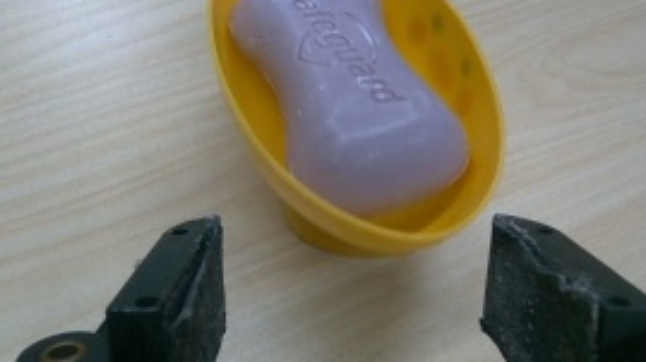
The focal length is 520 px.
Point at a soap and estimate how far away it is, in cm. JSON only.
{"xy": [375, 137], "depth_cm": 13.3}
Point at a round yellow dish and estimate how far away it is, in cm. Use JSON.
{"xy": [428, 32], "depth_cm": 16.6}
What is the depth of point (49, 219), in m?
0.174
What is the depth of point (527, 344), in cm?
8.9
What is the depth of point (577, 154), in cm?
19.9
